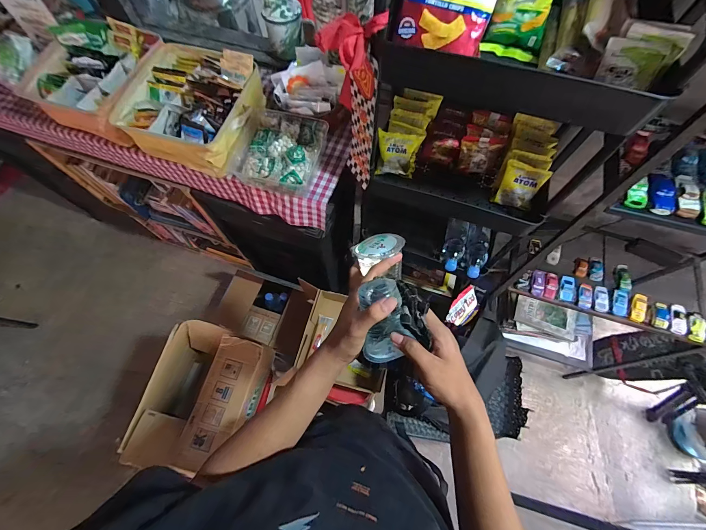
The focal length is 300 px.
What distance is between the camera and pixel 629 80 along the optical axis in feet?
1.328

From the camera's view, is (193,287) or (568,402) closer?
(568,402)

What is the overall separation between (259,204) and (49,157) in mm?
928

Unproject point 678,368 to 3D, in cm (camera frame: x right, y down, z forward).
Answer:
(133.0, 42.0, 123.3)

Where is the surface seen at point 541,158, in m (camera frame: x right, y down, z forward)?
(0.421, -0.237, 0.674)

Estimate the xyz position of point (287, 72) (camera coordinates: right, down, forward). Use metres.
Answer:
(-0.164, -0.483, 0.760)

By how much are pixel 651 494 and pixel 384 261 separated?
71.52 inches

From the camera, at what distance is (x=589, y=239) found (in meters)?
1.027

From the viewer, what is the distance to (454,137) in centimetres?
73.8

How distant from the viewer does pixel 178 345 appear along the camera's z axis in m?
0.865

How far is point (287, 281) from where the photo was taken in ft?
4.255

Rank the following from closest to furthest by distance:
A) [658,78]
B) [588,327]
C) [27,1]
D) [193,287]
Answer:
[658,78] < [27,1] < [588,327] < [193,287]

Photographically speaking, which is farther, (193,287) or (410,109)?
(193,287)

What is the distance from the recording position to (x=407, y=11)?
1.541ft

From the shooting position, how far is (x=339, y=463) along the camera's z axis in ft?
1.127

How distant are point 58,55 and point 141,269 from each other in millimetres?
1189

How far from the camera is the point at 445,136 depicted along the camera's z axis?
750 millimetres

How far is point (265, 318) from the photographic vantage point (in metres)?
1.249

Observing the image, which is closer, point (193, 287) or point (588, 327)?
point (588, 327)

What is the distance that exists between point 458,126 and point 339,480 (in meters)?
0.763

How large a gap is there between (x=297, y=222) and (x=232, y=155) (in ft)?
0.745

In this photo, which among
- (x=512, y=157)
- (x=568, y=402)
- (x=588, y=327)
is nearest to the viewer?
(x=512, y=157)

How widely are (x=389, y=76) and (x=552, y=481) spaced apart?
168.6 centimetres
